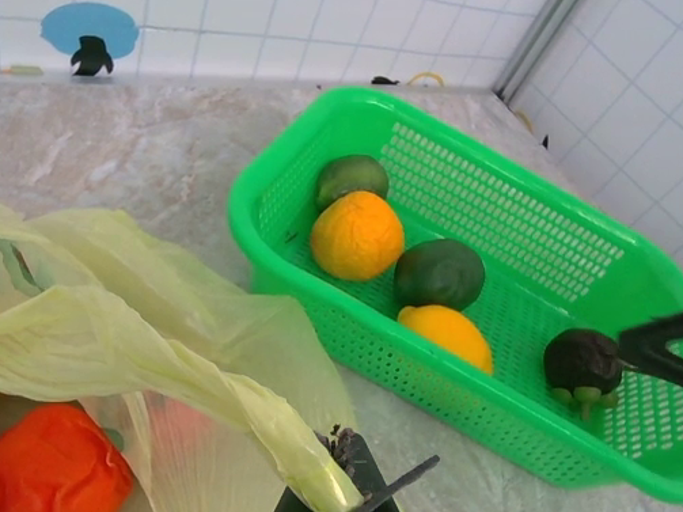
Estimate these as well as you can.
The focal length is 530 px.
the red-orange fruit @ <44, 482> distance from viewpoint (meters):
0.23
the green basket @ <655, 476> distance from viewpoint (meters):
0.31
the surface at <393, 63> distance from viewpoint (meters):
0.75
